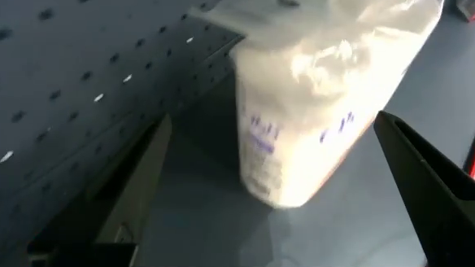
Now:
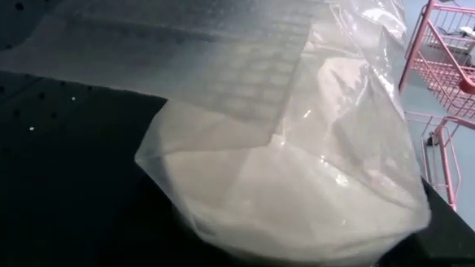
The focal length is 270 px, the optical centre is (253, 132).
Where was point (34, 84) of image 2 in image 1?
[208, 55]
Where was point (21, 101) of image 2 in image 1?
[198, 68]
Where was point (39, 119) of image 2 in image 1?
[203, 82]
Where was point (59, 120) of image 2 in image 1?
[214, 84]
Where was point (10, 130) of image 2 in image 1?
[187, 90]
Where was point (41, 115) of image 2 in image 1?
[205, 79]
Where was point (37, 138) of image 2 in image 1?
[198, 97]
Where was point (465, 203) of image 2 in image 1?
out of view
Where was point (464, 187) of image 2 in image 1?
out of view
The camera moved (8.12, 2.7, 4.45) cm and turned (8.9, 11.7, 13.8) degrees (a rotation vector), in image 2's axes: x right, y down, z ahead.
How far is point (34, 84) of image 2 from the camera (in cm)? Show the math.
Match in image 1: (208, 55)
Lens distortion: small
With the camera's turn undone = (208, 55) rotated by (-8.9, -11.7, -13.8) degrees = (138, 115)
Disparity in x = 138 − 34 = 104 px
Pixels from centre = 138 − 253 = -115 px
Depth = (focal length × move right − pixels from centre × move ahead) ÷ disparity = (270 × 8.12 − (-115) × 4.45) ÷ 104 = (2192.4 − (-511.75)) ÷ 104 = 2704.15 ÷ 104 = 26.0 cm
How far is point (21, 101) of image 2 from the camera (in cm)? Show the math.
Match in image 1: (198, 68)
Lens distortion: small
With the camera's turn undone = (198, 68) rotated by (-8.9, -11.7, -13.8) degrees = (130, 130)
Disparity in x = 130 − 21 = 109 px
Pixels from centre = 130 − 253 = -123 px
Depth = (focal length × move right − pixels from centre × move ahead) ÷ disparity = (270 × 8.12 − (-123) × 4.45) ÷ 109 = (2192.4 − (-547.35)) ÷ 109 = 2739.75 ÷ 109 = 25.1 cm
